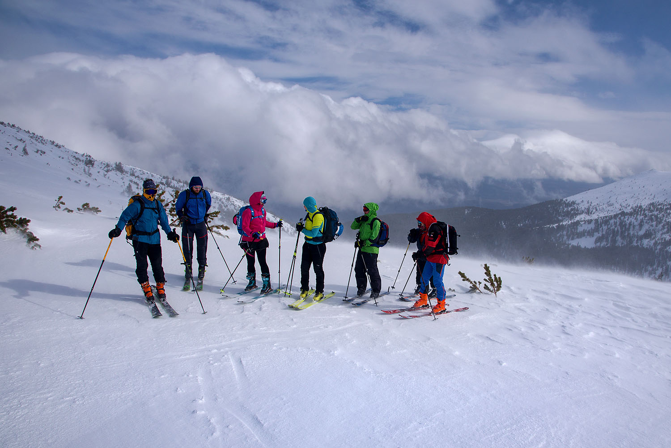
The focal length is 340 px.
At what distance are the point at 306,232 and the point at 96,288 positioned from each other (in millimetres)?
4745

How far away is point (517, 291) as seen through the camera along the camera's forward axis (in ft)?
32.4

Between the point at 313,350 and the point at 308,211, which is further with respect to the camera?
the point at 308,211

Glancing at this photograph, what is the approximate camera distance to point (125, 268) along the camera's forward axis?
9.43 meters

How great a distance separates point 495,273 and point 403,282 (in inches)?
163

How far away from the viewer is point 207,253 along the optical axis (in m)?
12.3

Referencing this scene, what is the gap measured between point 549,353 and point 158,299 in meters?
7.39

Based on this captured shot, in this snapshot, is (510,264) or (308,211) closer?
(308,211)

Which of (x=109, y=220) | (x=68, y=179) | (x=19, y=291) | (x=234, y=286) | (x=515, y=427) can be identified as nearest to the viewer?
(x=515, y=427)

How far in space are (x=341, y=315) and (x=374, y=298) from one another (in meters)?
1.65

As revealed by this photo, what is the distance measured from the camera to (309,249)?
311 inches

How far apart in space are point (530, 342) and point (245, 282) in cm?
683

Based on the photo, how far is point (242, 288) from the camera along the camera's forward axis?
8.74 m

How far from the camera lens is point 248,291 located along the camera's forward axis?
8.32 m

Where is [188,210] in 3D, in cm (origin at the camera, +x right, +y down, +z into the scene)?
(-343, -31, 802)

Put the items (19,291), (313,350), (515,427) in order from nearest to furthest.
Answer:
(515,427)
(313,350)
(19,291)

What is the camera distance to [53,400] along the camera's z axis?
356 cm

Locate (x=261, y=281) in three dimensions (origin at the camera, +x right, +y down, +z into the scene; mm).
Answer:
(-2136, 1645, 9914)

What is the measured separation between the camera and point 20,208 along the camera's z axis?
46.0 ft

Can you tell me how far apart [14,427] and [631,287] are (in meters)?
13.8

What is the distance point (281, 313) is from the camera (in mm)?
6984

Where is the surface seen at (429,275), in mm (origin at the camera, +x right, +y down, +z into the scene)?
(2075, 1139, 7574)
